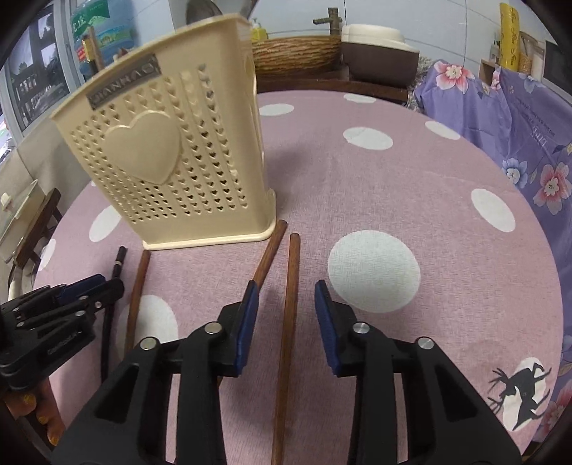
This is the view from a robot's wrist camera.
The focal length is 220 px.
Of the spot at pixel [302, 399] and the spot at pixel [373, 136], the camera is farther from the spot at pixel [373, 136].
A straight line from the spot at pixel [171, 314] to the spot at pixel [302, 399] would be 10.9 centimeters long.
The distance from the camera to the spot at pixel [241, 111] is 9.7 centimeters.
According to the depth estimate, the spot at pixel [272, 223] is 18.0 centimeters from the camera.
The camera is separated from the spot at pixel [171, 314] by 14.0 centimeters.
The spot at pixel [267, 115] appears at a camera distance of 35.1 centimeters.
